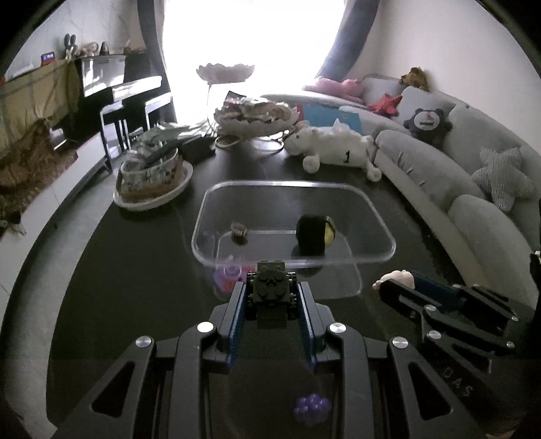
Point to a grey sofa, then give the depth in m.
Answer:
(439, 168), 0.706 m

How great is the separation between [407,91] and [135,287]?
2.357 meters

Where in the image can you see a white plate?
(157,201)

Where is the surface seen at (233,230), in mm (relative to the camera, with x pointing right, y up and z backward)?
(-61, 7, -337)

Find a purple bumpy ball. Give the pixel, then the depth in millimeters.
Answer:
(312, 408), 154 millimeters

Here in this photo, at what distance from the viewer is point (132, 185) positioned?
15.05 inches

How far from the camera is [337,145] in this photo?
21.20 inches

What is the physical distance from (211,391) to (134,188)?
42.3cm

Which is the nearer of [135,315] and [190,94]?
[135,315]

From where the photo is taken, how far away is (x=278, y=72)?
6.604ft

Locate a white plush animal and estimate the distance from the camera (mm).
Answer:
[334,147], 541 mm

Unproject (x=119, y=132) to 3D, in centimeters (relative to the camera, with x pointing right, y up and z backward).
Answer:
(-154.5, 104.3, -151.1)

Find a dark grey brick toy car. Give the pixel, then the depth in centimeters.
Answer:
(272,290), 10.9 centimeters

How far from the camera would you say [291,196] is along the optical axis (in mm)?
318

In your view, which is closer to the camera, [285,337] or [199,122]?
[285,337]

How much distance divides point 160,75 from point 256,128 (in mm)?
2332

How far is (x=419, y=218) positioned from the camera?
103.4cm

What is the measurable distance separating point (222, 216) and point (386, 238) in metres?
0.249

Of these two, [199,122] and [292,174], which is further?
[199,122]

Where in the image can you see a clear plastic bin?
(371,202)

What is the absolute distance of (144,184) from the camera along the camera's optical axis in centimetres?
38.4

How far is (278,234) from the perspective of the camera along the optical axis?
0.359 metres

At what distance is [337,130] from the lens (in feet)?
1.788
